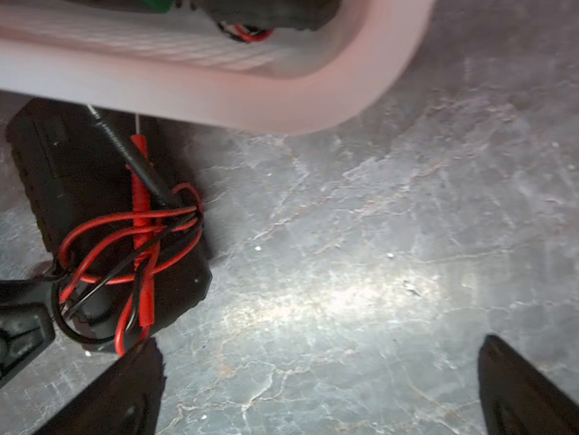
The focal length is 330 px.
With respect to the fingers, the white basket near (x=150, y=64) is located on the left.
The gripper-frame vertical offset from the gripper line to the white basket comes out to 7 cm up.
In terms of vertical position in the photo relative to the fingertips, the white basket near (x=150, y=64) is further up.
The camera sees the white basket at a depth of 9 cm.
